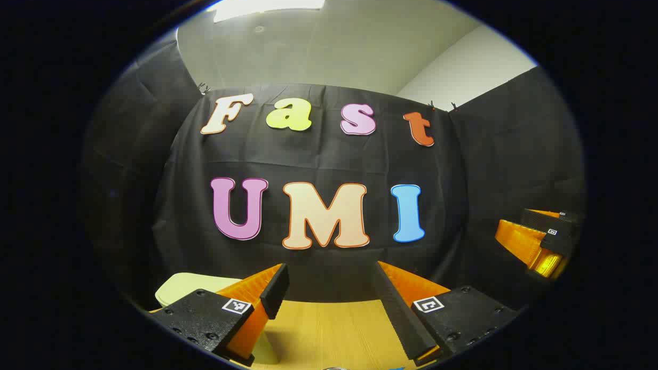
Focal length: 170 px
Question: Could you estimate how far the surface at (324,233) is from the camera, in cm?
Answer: 63

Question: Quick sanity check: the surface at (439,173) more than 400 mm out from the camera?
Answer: Yes

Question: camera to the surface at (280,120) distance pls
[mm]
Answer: 750

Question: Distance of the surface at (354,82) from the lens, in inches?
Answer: 75

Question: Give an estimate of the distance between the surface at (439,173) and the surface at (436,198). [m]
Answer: 0.14

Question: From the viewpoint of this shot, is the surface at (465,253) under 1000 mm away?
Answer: Yes

